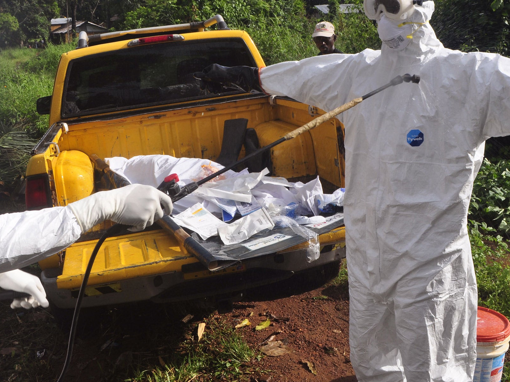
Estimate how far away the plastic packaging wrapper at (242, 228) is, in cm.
278.9
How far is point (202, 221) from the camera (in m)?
2.881
